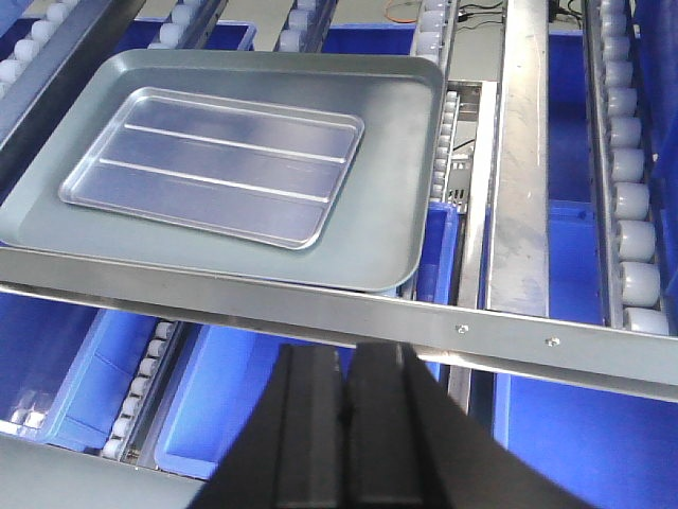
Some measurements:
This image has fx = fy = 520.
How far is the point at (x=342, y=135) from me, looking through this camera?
46.5 cm

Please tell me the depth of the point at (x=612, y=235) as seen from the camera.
38.3 cm

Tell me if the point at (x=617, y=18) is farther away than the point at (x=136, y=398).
no

